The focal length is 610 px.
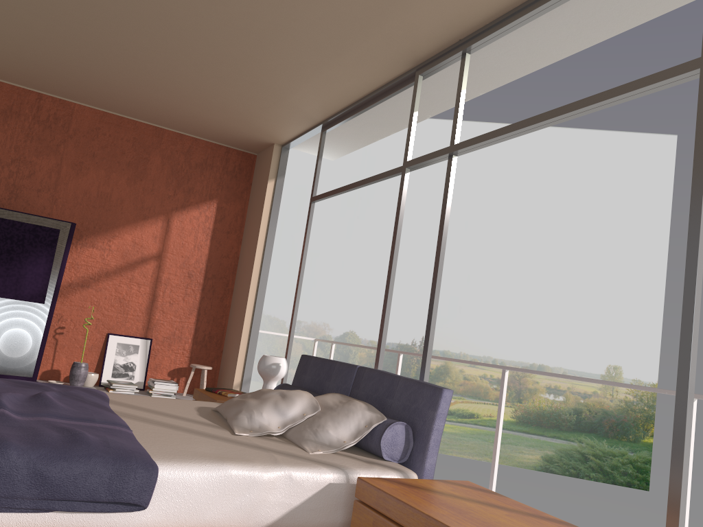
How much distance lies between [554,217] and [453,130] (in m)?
20.0

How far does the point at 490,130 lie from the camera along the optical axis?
2369 centimetres

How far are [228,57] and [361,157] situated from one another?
65.4ft

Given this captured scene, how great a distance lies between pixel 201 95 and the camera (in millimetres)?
5684

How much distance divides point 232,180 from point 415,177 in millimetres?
17424

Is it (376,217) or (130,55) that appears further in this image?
(376,217)

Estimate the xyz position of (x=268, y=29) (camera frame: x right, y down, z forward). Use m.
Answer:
(-0.58, -1.64, 4.28)

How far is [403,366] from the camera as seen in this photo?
75.0ft

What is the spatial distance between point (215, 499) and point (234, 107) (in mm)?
4398

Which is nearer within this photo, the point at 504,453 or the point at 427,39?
the point at 427,39

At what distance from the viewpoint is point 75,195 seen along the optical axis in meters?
6.35

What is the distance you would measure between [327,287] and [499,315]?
6660mm

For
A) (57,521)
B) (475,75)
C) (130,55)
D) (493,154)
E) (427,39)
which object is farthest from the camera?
(493,154)

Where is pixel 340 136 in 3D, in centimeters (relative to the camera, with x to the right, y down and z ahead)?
(-12, -131, 626)

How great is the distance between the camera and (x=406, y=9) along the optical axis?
377 centimetres

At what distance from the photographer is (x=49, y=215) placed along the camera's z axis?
20.4 ft

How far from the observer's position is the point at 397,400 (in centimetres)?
312

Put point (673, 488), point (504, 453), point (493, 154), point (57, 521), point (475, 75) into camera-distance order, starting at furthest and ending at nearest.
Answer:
1. point (493, 154)
2. point (504, 453)
3. point (475, 75)
4. point (673, 488)
5. point (57, 521)

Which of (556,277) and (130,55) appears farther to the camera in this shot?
(556,277)

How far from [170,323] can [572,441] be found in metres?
18.4

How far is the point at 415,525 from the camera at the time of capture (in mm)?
2028

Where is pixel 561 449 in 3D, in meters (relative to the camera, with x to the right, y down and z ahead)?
(7.37, 6.55, 21.39)

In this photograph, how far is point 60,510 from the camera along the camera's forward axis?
1.96 meters
